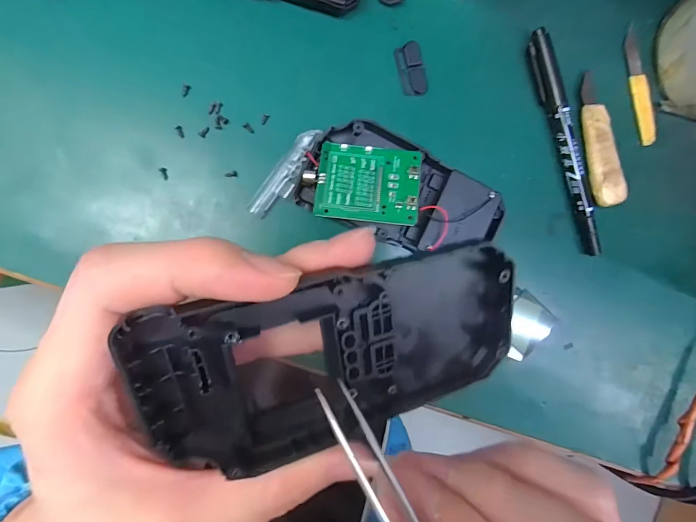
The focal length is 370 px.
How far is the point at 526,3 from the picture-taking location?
22.6cm

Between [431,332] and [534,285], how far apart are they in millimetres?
134

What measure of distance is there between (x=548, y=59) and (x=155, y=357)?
253 mm

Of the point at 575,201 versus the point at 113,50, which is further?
the point at 575,201

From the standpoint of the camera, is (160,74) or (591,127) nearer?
(160,74)

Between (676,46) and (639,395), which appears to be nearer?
(676,46)

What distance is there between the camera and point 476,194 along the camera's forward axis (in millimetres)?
212

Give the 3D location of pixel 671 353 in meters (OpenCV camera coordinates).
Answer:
(0.217, 0.062, 0.246)

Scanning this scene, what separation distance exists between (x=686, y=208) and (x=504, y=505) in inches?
9.99

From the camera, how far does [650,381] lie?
24.8 cm

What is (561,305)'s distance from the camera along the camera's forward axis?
0.773 feet

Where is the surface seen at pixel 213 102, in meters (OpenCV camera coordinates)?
(-0.075, -0.089, 0.204)

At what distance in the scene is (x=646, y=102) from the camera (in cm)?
23.1

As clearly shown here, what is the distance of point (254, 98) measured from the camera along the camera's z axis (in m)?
0.207

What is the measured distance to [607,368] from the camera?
0.798ft

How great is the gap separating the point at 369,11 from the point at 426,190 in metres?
0.108

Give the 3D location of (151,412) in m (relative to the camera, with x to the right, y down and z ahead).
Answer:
(-0.051, 0.039, 0.095)

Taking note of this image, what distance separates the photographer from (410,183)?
7.90 inches

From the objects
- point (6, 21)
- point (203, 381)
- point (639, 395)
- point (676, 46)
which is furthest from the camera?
point (639, 395)

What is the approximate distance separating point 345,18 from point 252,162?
9.8cm

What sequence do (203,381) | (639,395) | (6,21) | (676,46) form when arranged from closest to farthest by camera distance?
(203,381), (6,21), (676,46), (639,395)

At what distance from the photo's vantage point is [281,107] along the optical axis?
210 mm

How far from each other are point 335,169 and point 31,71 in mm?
167
